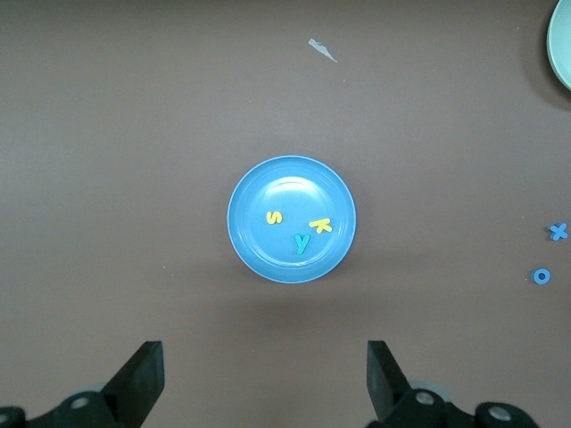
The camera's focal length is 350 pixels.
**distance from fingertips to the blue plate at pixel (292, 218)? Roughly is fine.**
The gap from the gripper tips to the blue plate at pixel (292, 218) is around 39cm.

